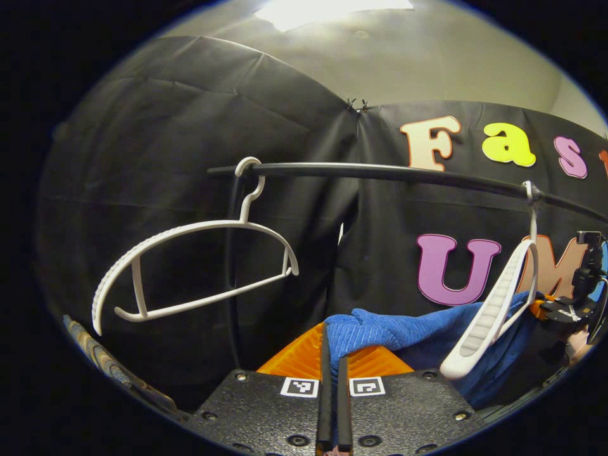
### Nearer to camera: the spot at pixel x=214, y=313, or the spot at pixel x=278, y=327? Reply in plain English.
The spot at pixel x=214, y=313.

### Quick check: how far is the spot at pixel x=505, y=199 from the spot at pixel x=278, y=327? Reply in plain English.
Roughly 997 millimetres.

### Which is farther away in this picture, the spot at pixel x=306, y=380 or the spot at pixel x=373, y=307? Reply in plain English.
The spot at pixel x=373, y=307, I'd say.

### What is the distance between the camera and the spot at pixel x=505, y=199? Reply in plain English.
Roughly 430 millimetres from the viewpoint.

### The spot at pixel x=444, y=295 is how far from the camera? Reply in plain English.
Close to 552 millimetres.

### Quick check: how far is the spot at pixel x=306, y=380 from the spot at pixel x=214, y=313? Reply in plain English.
Best guess: 587 millimetres.

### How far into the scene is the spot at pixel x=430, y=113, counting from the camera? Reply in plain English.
Somewhere near 704 millimetres.

